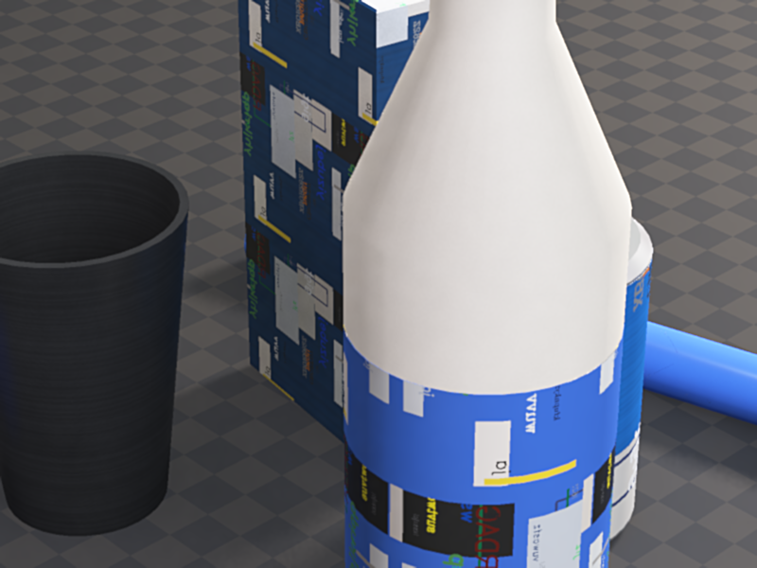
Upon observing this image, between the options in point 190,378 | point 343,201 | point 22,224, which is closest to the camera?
point 343,201

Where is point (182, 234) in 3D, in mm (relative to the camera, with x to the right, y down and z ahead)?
(-65, -16, 725)

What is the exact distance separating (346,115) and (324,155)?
25 mm

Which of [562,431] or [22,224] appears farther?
[22,224]

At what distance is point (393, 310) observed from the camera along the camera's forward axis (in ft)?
1.849

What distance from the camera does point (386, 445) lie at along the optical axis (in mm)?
586

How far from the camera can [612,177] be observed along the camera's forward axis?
56.7cm

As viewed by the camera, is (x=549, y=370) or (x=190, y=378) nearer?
(x=549, y=370)

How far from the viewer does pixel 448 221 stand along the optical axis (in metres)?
0.548

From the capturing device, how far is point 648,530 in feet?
2.512

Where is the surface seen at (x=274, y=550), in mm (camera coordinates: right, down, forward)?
(-36, 91, 756)

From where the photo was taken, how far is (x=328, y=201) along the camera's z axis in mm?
767

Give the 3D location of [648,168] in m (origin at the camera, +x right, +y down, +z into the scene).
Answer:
(0.123, -0.052, 1.004)

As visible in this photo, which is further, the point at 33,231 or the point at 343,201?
the point at 33,231

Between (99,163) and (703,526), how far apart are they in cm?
24.5

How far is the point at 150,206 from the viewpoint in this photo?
76.0 cm

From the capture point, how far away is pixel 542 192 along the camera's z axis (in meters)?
0.547

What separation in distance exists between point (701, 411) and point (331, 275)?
15.6 centimetres

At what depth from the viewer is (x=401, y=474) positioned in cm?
58.7

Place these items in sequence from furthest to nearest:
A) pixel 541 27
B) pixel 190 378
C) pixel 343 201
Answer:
pixel 190 378
pixel 343 201
pixel 541 27

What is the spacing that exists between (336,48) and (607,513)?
201mm

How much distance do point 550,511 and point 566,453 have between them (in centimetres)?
1.8

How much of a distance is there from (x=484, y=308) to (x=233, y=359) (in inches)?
12.66
